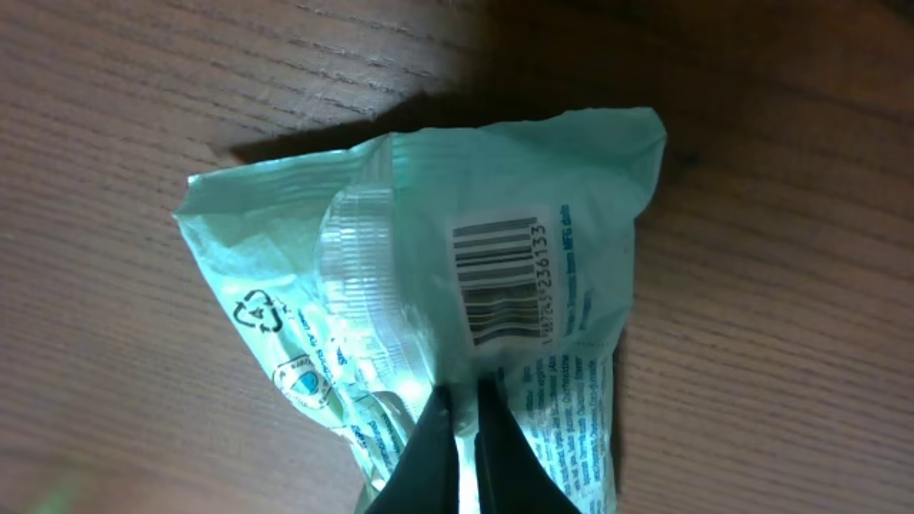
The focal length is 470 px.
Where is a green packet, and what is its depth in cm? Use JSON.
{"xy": [414, 257], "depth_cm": 7.9}
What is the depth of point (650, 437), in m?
0.124
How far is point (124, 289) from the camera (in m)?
0.119
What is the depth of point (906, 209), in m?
0.084
